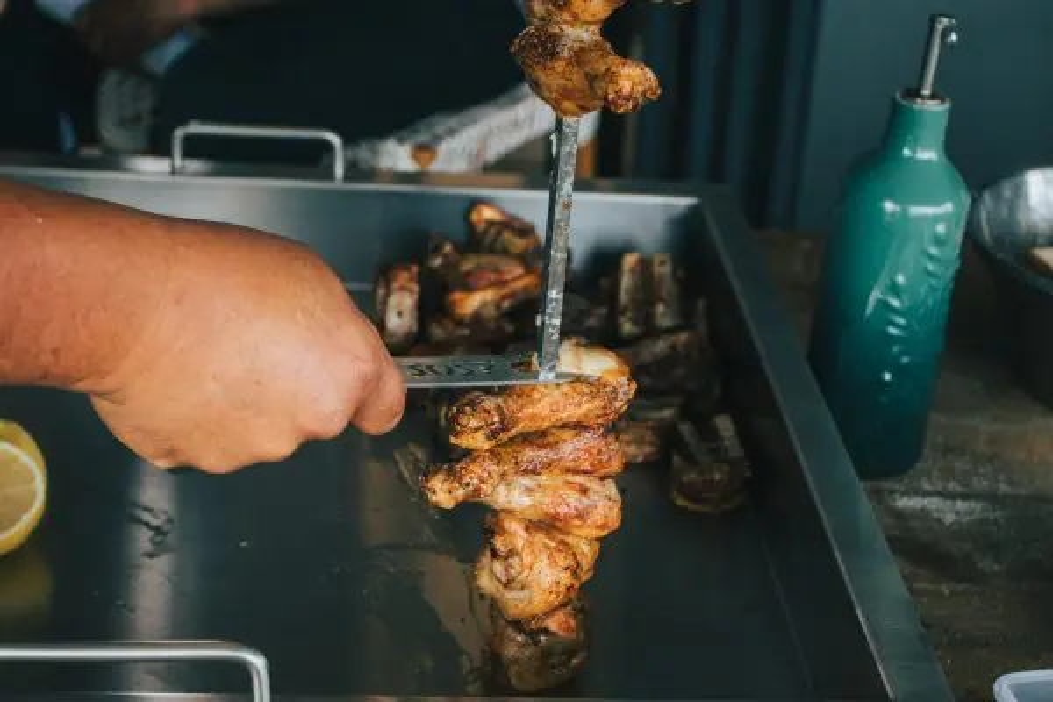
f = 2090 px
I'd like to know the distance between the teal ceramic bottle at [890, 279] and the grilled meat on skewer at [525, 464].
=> Approximately 26.6 centimetres.
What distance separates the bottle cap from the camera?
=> Approximately 116.4 centimetres.
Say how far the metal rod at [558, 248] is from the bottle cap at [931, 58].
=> Approximately 25.8 centimetres.
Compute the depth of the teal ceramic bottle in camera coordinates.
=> Approximately 121.2 centimetres.
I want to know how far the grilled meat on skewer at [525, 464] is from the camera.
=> Approximately 108.7 centimetres.
